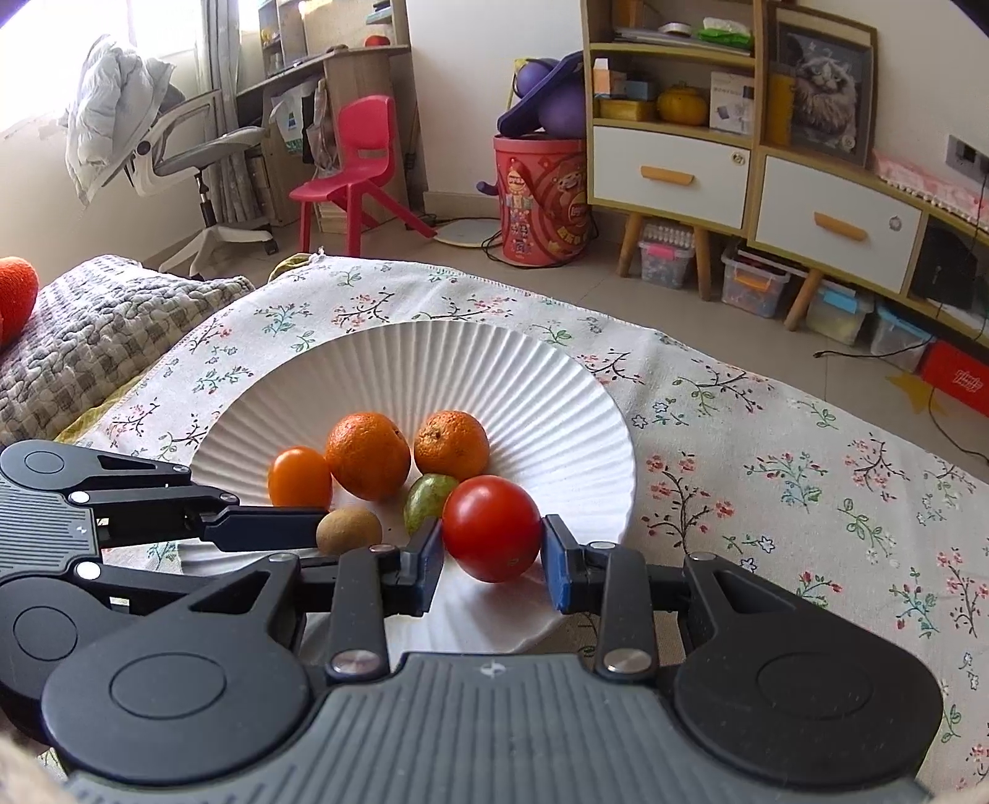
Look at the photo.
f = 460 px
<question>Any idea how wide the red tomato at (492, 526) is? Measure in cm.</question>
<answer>3.0 cm</answer>
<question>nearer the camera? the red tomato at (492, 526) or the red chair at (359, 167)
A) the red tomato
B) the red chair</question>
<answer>A)</answer>
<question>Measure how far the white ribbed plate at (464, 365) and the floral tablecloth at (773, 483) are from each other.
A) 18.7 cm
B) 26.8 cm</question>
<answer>A)</answer>
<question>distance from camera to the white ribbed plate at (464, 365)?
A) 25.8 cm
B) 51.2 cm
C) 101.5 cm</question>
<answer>A)</answer>
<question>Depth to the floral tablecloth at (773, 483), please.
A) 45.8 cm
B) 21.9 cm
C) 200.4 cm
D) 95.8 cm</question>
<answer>B)</answer>
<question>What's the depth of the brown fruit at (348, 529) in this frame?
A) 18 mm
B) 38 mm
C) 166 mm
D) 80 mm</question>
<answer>C)</answer>
